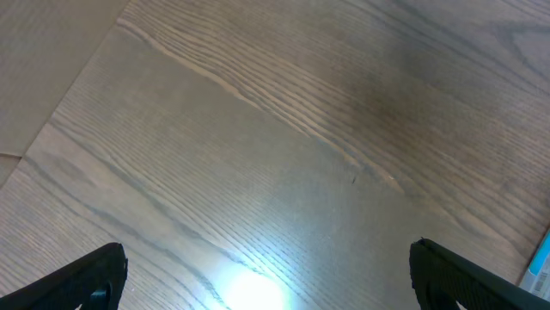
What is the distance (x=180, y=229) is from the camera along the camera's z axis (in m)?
0.385

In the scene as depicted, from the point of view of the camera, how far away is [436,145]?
0.351m

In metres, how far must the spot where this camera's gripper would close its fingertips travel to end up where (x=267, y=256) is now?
0.285

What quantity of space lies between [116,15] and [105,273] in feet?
1.629

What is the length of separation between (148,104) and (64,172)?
16.7 centimetres

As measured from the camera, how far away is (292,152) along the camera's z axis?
14.83 inches

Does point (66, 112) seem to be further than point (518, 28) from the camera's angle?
Yes

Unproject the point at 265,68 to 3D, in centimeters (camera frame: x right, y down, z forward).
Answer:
(-1.7, -12.5, 39.9)

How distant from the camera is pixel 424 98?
36.1cm

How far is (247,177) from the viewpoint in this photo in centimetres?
38.1

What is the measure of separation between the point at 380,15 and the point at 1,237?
652 millimetres

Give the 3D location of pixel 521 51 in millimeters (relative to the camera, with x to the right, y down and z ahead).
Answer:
(310, -132, 351)

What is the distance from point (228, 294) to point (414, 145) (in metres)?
0.309

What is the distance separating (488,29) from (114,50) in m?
0.542

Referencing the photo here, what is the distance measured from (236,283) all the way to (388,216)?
0.700ft

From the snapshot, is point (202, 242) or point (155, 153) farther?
point (155, 153)

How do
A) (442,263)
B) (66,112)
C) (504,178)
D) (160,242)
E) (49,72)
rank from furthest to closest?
1. (66,112)
2. (49,72)
3. (160,242)
4. (504,178)
5. (442,263)

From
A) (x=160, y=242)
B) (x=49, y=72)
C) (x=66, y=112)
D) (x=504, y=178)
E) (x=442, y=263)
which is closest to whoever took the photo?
(x=442, y=263)

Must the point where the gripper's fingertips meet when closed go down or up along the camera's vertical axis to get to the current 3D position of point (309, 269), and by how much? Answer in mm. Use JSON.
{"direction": "down", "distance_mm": 110}

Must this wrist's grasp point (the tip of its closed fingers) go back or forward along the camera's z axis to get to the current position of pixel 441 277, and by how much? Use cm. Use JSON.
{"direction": "back", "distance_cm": 1.8}

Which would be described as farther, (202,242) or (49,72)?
(49,72)

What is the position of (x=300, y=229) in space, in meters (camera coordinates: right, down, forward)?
(0.030, 0.095, 0.361)

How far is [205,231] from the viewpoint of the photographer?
37.9 cm

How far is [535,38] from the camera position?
13.78 inches

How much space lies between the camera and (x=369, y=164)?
36.0 centimetres

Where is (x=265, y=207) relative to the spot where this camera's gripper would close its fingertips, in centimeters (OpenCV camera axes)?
(-1.5, 3.4, 27.7)

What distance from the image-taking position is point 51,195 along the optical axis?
0.422m
